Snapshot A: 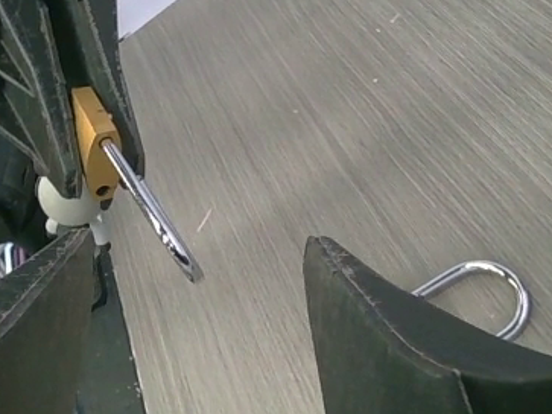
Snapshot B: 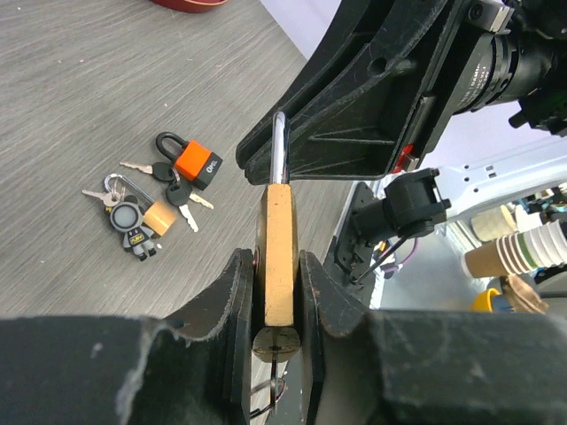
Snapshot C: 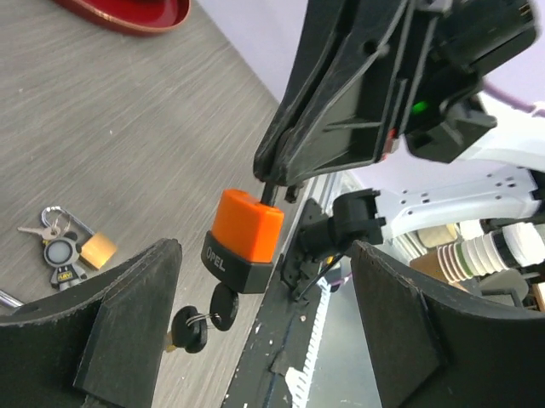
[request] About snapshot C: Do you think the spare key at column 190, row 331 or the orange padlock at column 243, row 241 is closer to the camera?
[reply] The orange padlock
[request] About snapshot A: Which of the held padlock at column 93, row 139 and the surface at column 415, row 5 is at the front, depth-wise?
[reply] The held padlock at column 93, row 139
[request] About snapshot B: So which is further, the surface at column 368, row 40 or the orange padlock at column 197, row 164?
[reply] The orange padlock at column 197, row 164
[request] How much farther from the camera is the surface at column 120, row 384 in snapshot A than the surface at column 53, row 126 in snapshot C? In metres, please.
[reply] 0.131m
